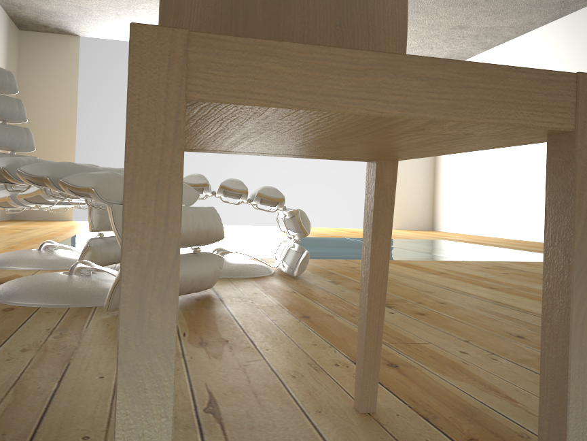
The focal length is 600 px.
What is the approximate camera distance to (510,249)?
5.18 meters

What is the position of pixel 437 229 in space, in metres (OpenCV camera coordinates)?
(2.19, 0.13, 9.09)

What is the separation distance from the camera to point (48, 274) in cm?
199

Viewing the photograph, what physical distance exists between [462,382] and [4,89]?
2841 mm

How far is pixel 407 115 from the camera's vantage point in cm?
46

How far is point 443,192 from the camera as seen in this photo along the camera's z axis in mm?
8923

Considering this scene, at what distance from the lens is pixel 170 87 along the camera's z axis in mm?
419

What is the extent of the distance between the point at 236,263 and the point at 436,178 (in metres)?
6.99

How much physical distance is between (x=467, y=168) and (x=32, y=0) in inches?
228

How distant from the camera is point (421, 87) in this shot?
467 mm

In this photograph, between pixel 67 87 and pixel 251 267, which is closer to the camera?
pixel 251 267

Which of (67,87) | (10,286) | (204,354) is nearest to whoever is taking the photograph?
(204,354)

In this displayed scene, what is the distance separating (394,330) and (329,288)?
76 cm

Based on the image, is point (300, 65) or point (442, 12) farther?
point (442, 12)

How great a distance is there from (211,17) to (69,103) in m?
7.82

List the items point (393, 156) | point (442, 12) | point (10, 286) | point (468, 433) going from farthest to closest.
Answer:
point (442, 12) → point (10, 286) → point (468, 433) → point (393, 156)

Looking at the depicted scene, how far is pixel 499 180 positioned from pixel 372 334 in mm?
7065

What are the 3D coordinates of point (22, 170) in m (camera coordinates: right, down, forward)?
(-0.78, -0.14, 1.74)

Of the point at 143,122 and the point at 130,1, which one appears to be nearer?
the point at 143,122

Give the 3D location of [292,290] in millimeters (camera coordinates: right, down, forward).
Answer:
(-3, 259, 2239)

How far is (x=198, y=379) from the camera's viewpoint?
1092mm

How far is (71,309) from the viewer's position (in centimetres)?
173

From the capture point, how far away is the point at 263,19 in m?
0.82
